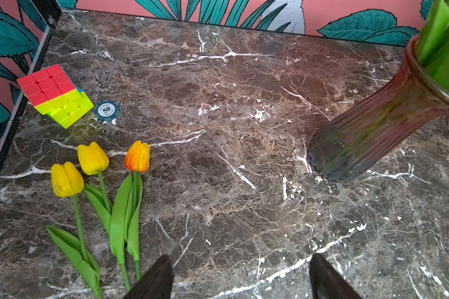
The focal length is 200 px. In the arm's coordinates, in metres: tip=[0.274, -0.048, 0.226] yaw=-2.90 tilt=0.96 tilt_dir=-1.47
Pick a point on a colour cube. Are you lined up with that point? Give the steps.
Colour cube: pixel (54, 96)
Spot straight below the gripper: (210, 263)
Error right in the picture: about -0.236 m
Error up in the picture: about 0.195 m
Picture right, in the arm's axes = (cos(yaw), sin(yaw)) = (cos(-2.90), sin(-2.90)) = (-0.971, -0.239)
Picture up, in the arm's axes = (-sin(yaw), cos(yaw)) = (0.239, -0.971)
Move = error right * picture right + error up * picture up = -0.236 * (-0.971, -0.239) + 0.195 * (0.239, -0.971) = (0.276, -0.133) m
Goal = tip + move = (0.274, -0.048) + (0.276, -0.133) = (0.550, -0.181) m
Distance to move = sqrt(0.276^2 + (-0.133)^2) = 0.306 m
Lined up (within 0.02 m)? 0.306 >= 0.02, so no
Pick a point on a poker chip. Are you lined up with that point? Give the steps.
Poker chip: pixel (107, 109)
Spot straight below the gripper: (210, 263)
Error right in the picture: about -0.193 m
Error up in the picture: about 0.221 m
Picture right, in the arm's axes = (cos(yaw), sin(yaw)) = (cos(-2.90), sin(-2.90)) = (-0.971, -0.239)
Picture up, in the arm's axes = (-sin(yaw), cos(yaw)) = (0.239, -0.971)
Move = error right * picture right + error up * picture up = -0.193 * (-0.971, -0.239) + 0.221 * (0.239, -0.971) = (0.240, -0.168) m
Goal = tip + move = (0.274, -0.048) + (0.240, -0.168) = (0.514, -0.216) m
Distance to move = sqrt(0.240^2 + (-0.168)^2) = 0.293 m
Lined up (within 0.02 m)? 0.293 >= 0.02, so no
